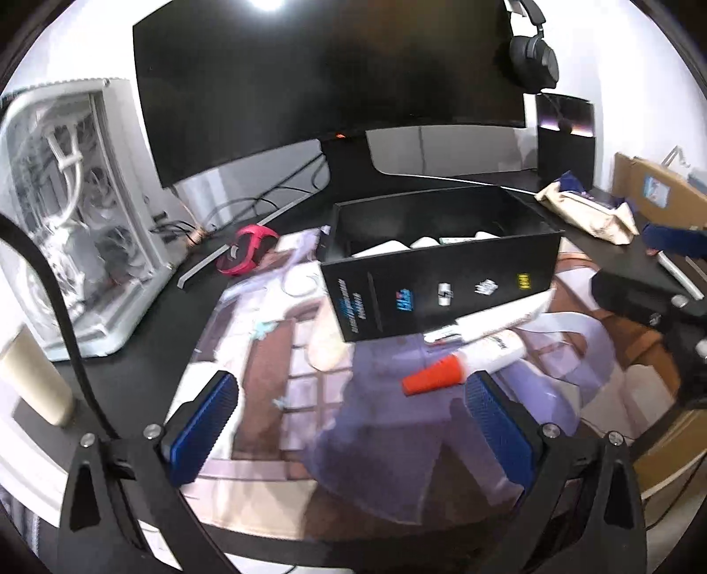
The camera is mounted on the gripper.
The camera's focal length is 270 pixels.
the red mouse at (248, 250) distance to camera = 33.5 cm
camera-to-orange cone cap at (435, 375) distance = 14.9 cm
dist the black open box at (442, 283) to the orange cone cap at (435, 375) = 6.1 cm
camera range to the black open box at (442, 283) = 17.3 cm
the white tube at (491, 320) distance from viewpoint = 17.4 cm
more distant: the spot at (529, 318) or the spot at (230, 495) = the spot at (529, 318)
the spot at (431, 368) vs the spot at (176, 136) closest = the spot at (431, 368)
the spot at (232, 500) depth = 11.7 cm
